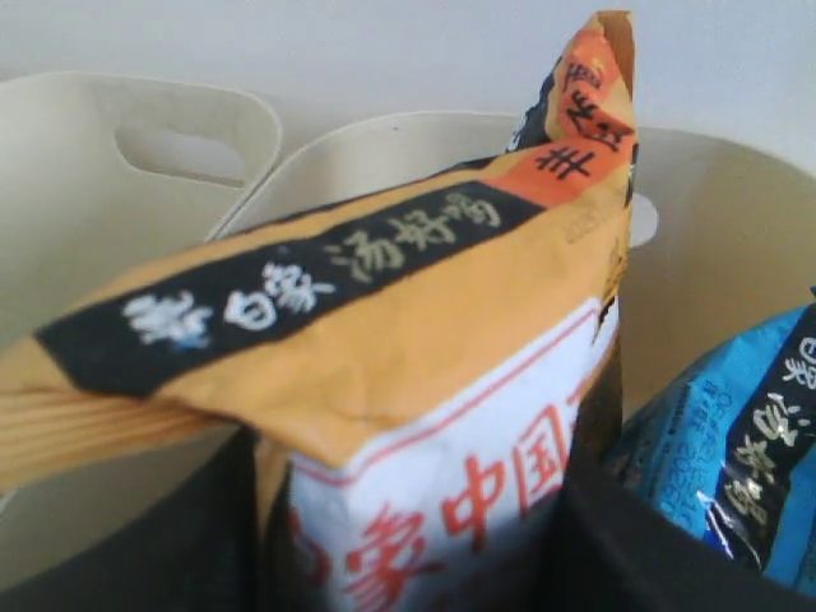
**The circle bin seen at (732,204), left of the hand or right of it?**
right

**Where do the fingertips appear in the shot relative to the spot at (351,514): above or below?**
above

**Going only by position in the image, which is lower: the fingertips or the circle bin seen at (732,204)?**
the fingertips

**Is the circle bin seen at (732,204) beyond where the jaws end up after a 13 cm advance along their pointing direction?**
nope

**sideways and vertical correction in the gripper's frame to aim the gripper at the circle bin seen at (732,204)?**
10.6 cm to the right, then 2.4 cm up

